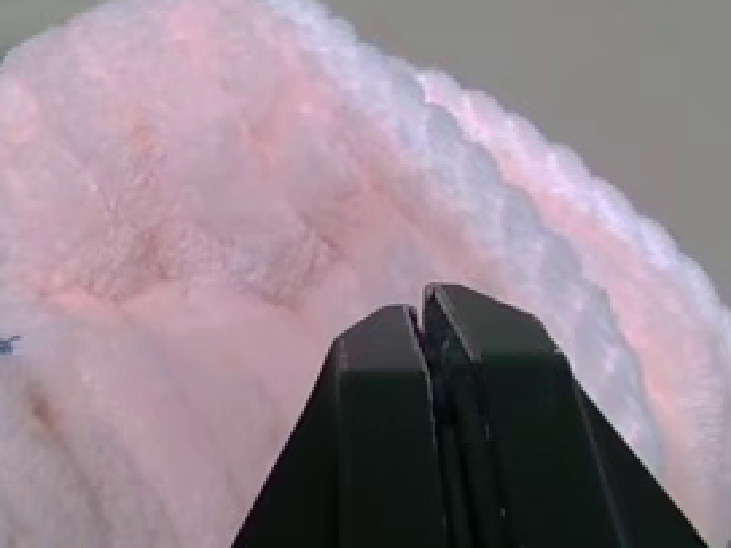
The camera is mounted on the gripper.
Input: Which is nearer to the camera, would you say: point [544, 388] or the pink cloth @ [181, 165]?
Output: point [544, 388]
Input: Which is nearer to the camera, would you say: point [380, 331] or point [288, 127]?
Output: point [380, 331]
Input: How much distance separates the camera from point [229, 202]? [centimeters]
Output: about 16.1 centimeters
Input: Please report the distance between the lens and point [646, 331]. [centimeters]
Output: about 15.5 centimeters
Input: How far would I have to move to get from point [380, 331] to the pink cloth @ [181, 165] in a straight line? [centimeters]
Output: about 8.7 centimeters
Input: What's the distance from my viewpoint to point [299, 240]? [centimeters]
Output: about 16.1 centimeters
